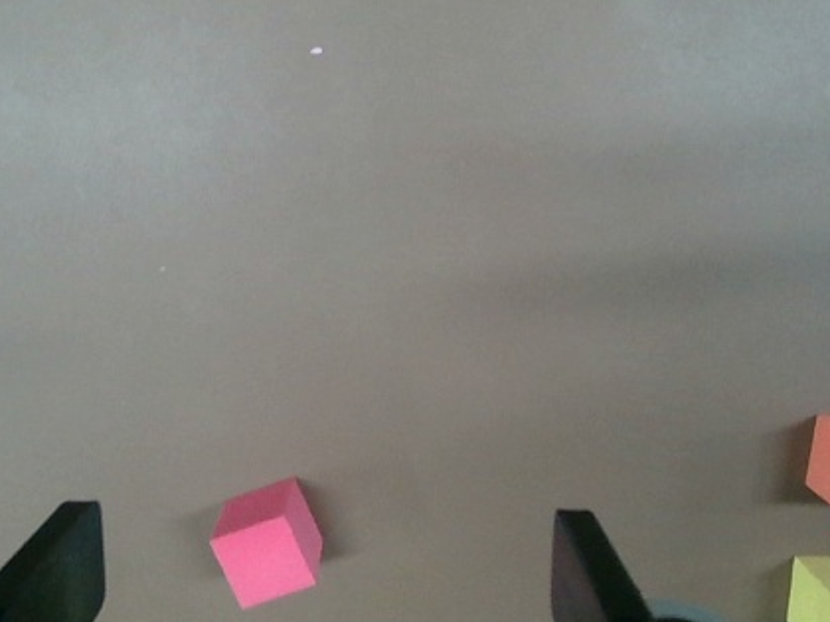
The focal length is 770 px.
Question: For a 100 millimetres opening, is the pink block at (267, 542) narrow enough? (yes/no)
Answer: Yes.

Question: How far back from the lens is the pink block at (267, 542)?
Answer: 551 millimetres.

